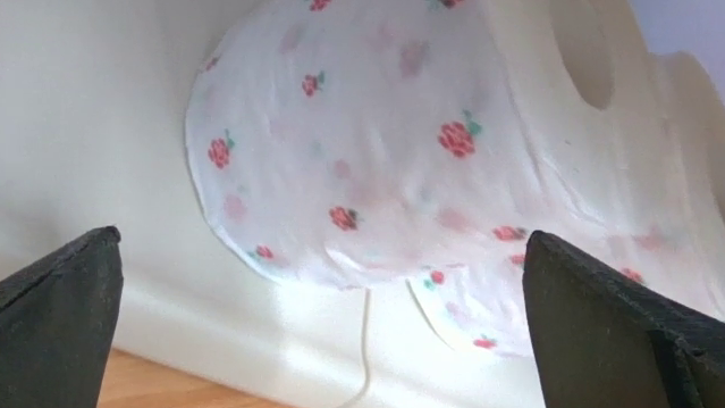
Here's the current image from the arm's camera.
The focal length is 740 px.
What is the distance between the camera and point (x=549, y=292)?

13.4 cm

Of point (x=387, y=98) and point (x=322, y=288), which sits deeper in the scene?

point (x=322, y=288)

How far away does point (x=612, y=122) sit from the point where this was shot?

20.7 cm

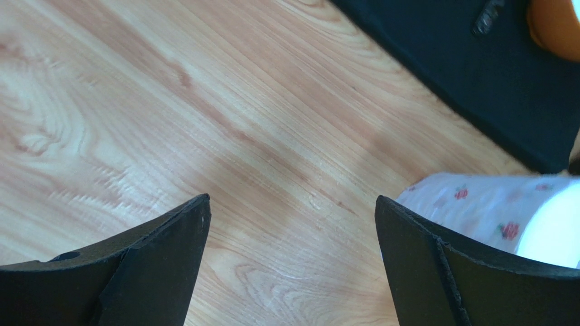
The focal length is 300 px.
What is the distance between the camera and point (x=117, y=148)?

19.6 cm

Of point (x=546, y=204) and point (x=235, y=256), which sits deeper in the scene?

point (x=235, y=256)

How far away does point (x=387, y=20) sit from the point where this was shot?

23.6 cm

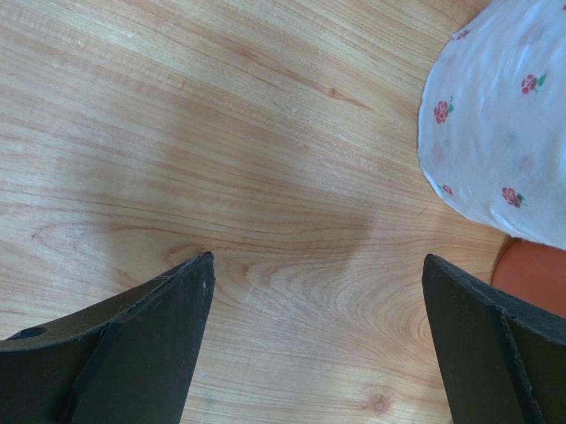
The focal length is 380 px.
What is the distance between the camera and point (x=86, y=361)?

6.9 cm

Of point (x=54, y=97) and point (x=219, y=344), which sits deeper in the scene?

point (x=219, y=344)

How far away does point (x=433, y=148) sit from the point where this was shot?

15.9 cm

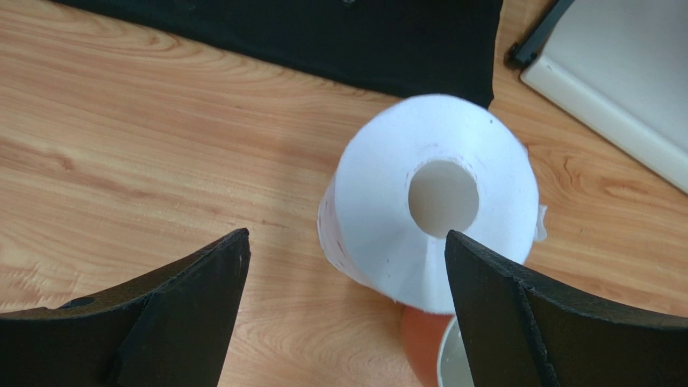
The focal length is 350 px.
What is the distance between the camera and point (x=92, y=300)?

7.5 cm

Of point (x=496, y=337) and point (x=236, y=69), which sits deeper in the scene?

point (x=236, y=69)

How far away does point (x=303, y=232) sit from the point where this was shot?

27.2 cm

